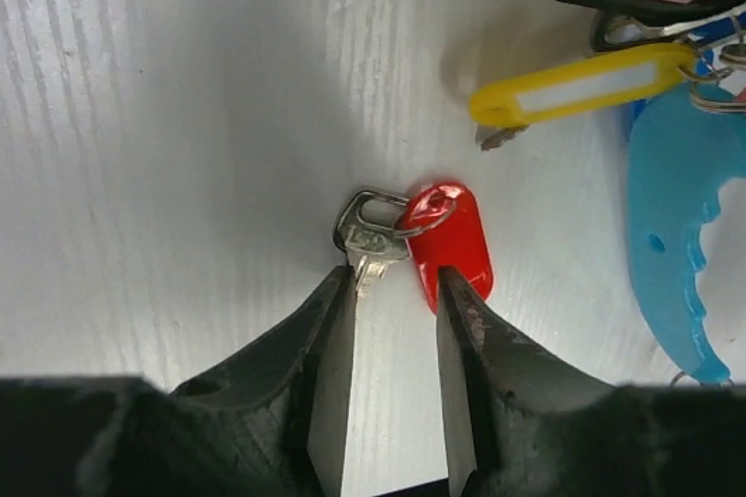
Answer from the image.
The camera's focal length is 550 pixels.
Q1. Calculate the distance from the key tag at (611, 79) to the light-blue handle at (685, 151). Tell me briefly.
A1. Roughly 1.3 inches in a straight line.

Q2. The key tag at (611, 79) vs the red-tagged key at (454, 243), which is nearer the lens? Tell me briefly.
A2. The key tag is nearer the lens.

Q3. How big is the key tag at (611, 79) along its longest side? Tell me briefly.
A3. It comes to about 1.9 inches.

